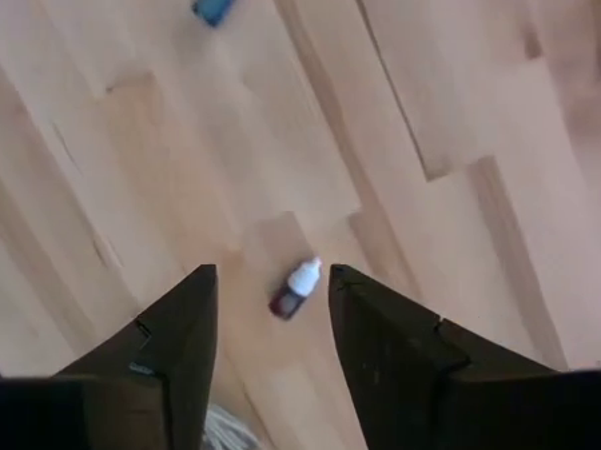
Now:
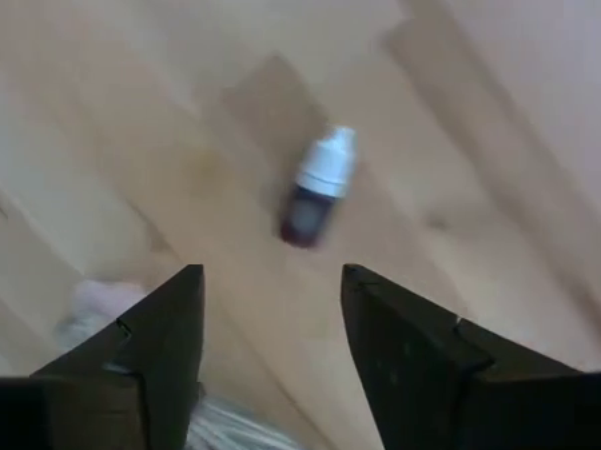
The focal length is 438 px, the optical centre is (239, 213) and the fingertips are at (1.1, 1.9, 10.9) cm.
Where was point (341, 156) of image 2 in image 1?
[314, 275]
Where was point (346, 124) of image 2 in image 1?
[320, 257]
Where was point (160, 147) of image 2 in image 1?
[214, 246]
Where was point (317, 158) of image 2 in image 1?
[301, 272]
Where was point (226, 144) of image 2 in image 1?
[252, 253]
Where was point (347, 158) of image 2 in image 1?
[318, 277]
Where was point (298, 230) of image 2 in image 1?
[283, 310]
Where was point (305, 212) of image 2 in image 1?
[289, 301]
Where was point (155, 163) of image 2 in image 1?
[208, 254]
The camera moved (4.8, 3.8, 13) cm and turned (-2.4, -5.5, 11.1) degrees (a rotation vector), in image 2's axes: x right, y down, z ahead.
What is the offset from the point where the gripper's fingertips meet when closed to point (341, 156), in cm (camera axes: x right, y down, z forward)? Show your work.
In image 1: (314, 275)
Lens distortion: small
Without the rotation = (314, 275) rotated by (2.4, 5.5, -11.1) degrees = (367, 238)
Parallax in y = 238 - 156 = 82 px
Pixels from centre = 238 - 213 = 25 px
Depth = (focal length * move down - pixels from centre * move ahead) / parallax = (438 * 3.8 - 25 * 13) / 82 = (1664.4 - 325) / 82 = 1339.4 / 82 = 16.3 cm
Right of the camera = (x - centre x) * depth / focal length = (341 - 239) * 16.3 / 438 = 3.8 cm
Down from the camera = (y - centre y) * depth / focal length = (156 - 213) * 16.3 / 438 = -2.1 cm
From the fingertips = (right, down, depth) - fingertips = (3.8, -2.1, 16.3) - (1.1, 1.9, 10.9) = (2.7, -4.0, 5.4) cm
Between the fingers? no
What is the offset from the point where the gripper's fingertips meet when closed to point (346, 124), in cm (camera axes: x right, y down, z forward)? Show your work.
In image 1: (320, 257)
Lens distortion: small
Without the rotation = (320, 257) rotated by (2.4, 5.5, -11.1) degrees = (369, 219)
Parallax in y = 219 - 124 = 95 px
Pixels from centre = 219 - 213 = 6 px
Depth = (focal length * move down - pixels from centre * move ahead) / parallax = (438 * 3.8 - 6 * 13) / 95 = (1664.4 - 78) / 95 = 1586.4 / 95 = 16.7 cm
Right of the camera = (x - centre x) * depth / focal length = (346 - 239) * 16.7 / 438 = 4.1 cm
Down from the camera = (y - centre y) * depth / focal length = (124 - 213) * 16.7 / 438 = -3.4 cm
From the fingertips = (right, down, depth) - fingertips = (4.1, -3.4, 16.7) - (1.1, 1.9, 10.9) = (3.0, -5.3, 5.8) cm
Between the fingers? no
